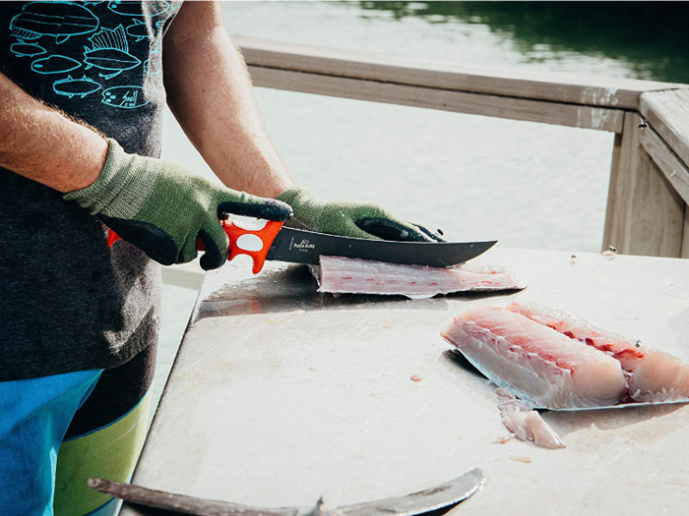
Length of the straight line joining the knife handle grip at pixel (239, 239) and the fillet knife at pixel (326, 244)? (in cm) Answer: 9.3
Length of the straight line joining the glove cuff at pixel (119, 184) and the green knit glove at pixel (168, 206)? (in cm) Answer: 4.8
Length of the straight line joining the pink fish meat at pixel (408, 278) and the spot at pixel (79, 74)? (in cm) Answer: 37.1
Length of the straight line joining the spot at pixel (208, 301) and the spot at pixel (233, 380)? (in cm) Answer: 15.3
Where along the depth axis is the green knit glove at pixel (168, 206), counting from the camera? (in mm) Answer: 933
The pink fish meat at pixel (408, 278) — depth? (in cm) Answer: 105.3
